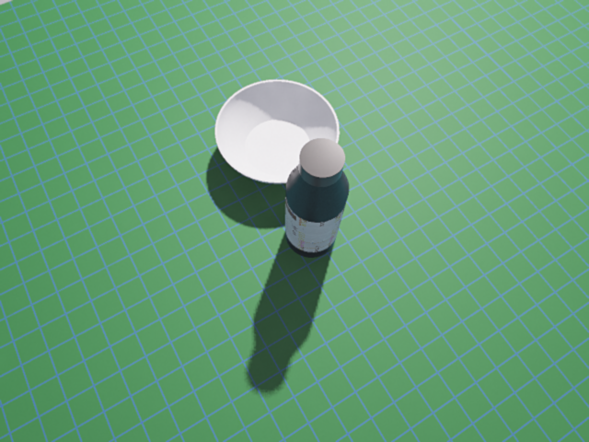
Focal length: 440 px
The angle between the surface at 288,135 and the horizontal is 0°.
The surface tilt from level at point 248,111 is 48°.
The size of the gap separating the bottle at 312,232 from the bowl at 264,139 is 1.6 centimeters.
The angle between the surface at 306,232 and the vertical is 0°.
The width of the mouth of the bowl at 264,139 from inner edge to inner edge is 11.2 centimeters.
